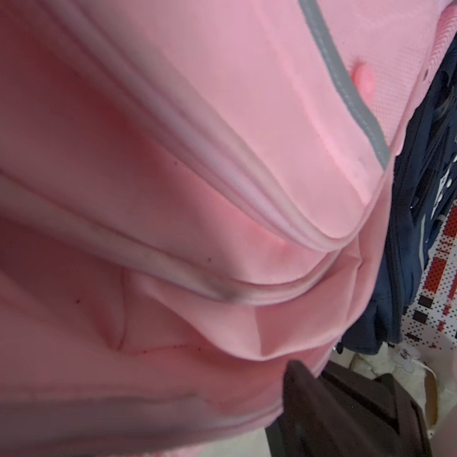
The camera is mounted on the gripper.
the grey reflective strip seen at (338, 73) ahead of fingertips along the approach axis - 5.4 cm.
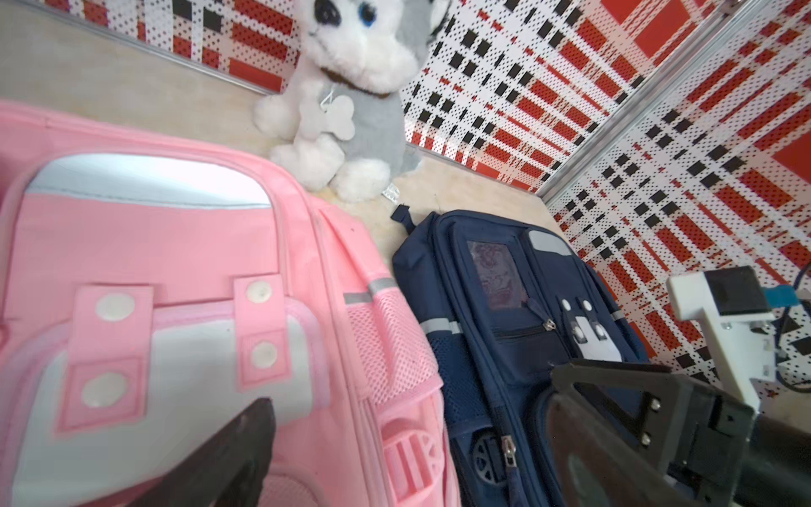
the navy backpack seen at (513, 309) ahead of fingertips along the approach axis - 18.8 cm.
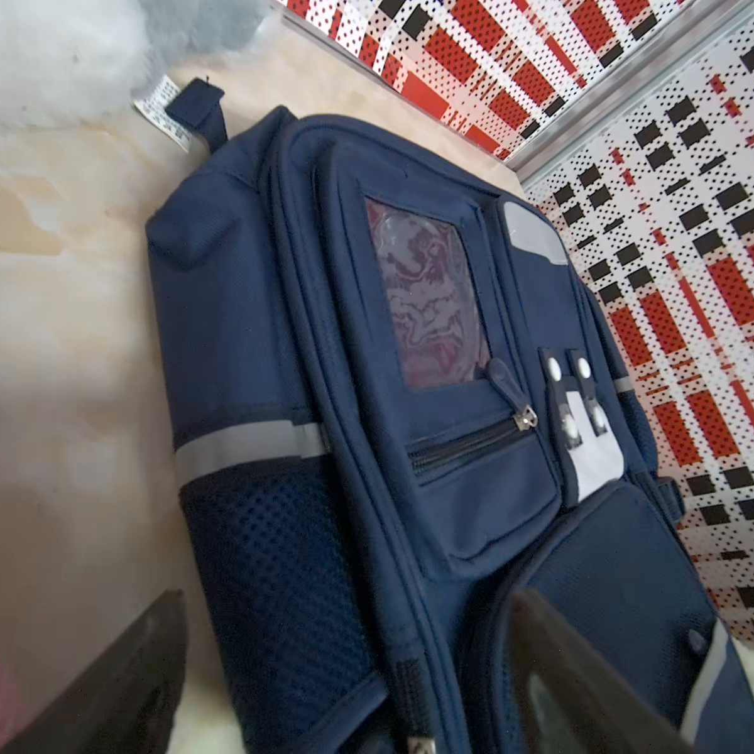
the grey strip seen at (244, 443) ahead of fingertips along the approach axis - 3.9 cm.
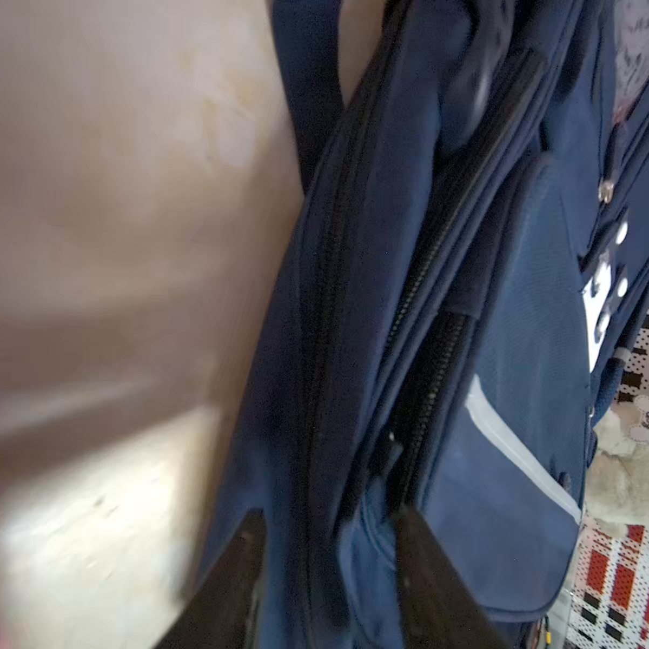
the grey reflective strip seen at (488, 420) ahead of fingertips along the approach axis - 5.1 cm.
